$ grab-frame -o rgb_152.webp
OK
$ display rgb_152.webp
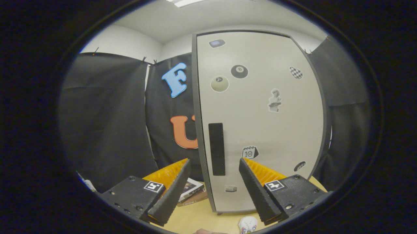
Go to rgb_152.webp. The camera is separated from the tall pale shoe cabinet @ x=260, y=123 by 23cm.
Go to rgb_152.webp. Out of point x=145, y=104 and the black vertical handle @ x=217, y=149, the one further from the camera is point x=145, y=104.
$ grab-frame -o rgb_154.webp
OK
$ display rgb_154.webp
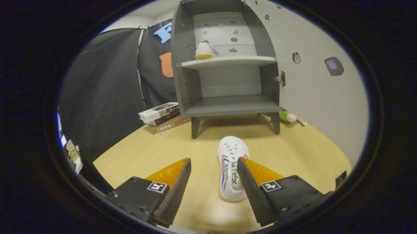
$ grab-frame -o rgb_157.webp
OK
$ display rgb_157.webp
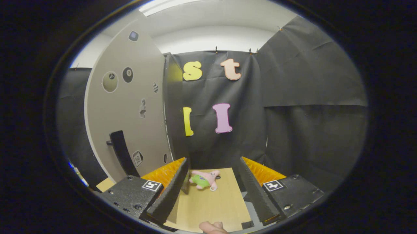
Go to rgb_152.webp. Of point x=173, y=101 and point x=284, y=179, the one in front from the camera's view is point x=284, y=179.
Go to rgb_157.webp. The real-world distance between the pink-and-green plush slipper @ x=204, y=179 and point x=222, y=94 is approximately 89cm.
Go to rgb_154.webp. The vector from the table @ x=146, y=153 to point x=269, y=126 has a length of 54cm.
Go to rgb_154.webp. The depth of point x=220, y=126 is 49cm.
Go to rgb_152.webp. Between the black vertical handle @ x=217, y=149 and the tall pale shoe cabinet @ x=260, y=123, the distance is 12cm.
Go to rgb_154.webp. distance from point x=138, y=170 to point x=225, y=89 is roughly 57cm
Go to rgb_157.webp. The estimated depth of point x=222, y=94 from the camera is 103cm.
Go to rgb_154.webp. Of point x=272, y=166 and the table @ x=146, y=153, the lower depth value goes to point x=272, y=166.
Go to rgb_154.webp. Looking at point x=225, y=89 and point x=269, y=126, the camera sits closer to point x=269, y=126.
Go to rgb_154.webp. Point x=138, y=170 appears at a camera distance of 24cm.
